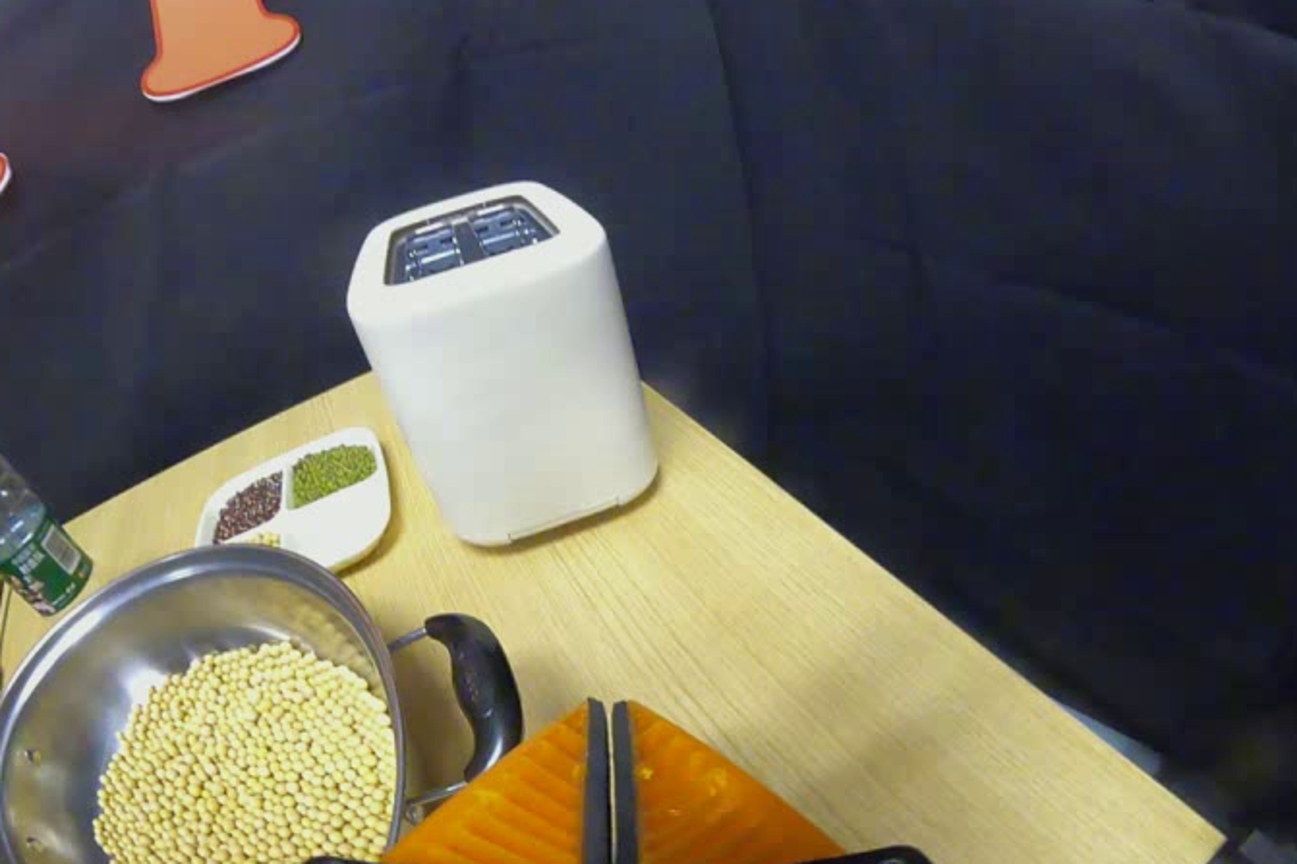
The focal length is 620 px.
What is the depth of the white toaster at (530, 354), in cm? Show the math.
True size ≈ 11.5 cm
Opposite edges: (387, 402), (628, 322)
Size in pixels = √((628 - 387)² + (402 - 322)²) = 254 px
Distance = focal length × true size / size in pixels = 620 × 11.5 / 254 = 28.1 cm
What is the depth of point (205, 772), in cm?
20.8
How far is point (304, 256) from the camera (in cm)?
56.9
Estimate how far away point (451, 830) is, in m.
0.085
